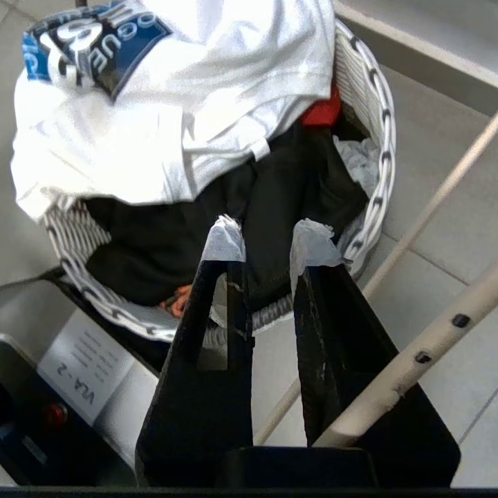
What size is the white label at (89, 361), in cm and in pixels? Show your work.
Actual size ≈ 9.4 cm
Opposite edges: (59, 394), (111, 338)
Size in pixels = √((111 - 59)² + (394 - 338)²) = 76 px
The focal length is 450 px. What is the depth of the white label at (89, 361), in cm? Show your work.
Depth = focal length · actual size / size in pixels = 450 · 9.4 / 76 = 55.7 cm
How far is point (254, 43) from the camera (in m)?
0.366
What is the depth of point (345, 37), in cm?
40.7
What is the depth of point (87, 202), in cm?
52.3
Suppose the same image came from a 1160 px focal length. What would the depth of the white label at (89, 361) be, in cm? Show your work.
Depth = focal length · actual size / size in pixels = 1160 · 9.4 / 76 = 143.5 cm
